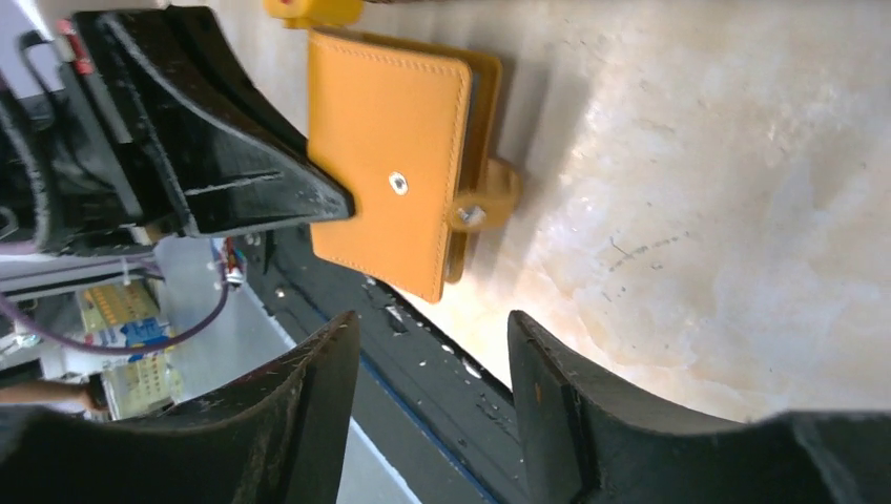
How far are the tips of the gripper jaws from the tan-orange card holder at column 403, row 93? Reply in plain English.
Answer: 79 mm.
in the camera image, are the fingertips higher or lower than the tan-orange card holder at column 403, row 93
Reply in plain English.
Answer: The fingertips are lower in the camera image.
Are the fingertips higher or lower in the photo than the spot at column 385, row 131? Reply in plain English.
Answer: In the photo, the fingertips appear lower than the spot at column 385, row 131.
